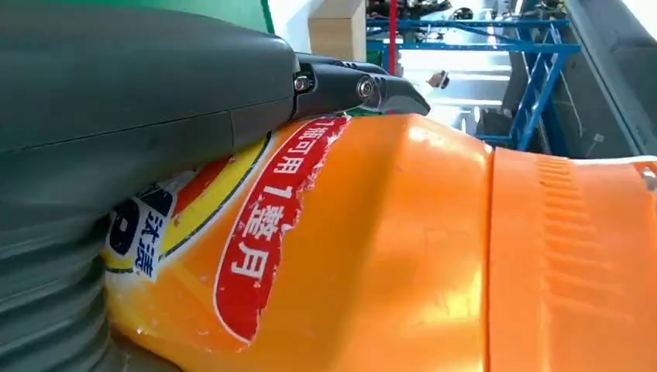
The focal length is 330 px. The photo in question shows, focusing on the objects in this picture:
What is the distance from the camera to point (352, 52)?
902 mm

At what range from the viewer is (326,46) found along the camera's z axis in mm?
912
